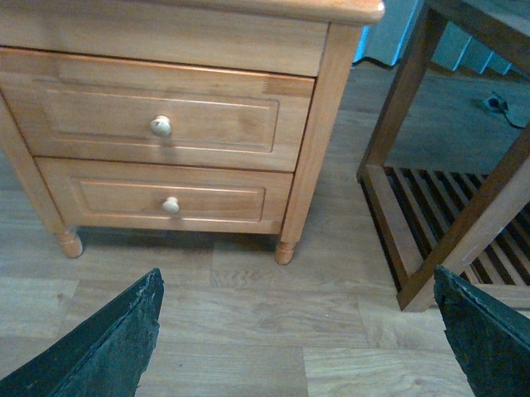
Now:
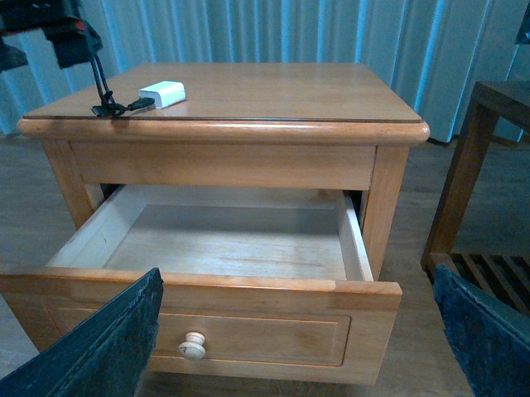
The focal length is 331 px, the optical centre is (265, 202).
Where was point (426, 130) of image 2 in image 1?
[381, 8]
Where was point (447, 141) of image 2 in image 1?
[391, 64]
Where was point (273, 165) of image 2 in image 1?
[217, 38]
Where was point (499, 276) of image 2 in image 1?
[422, 187]
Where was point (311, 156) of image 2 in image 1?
[260, 30]
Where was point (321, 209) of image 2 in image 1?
hidden
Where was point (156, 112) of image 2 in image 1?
out of view
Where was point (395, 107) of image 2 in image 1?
out of view
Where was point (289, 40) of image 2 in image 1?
out of view
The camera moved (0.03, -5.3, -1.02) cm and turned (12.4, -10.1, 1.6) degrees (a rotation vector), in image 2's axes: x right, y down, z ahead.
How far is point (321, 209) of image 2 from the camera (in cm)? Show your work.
In image 1: hidden, so can't triangulate
Estimated depth ≈ 56.8 cm
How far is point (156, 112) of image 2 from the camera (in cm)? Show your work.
In image 1: out of view, so can't triangulate
Estimated depth ≈ 40.6 cm
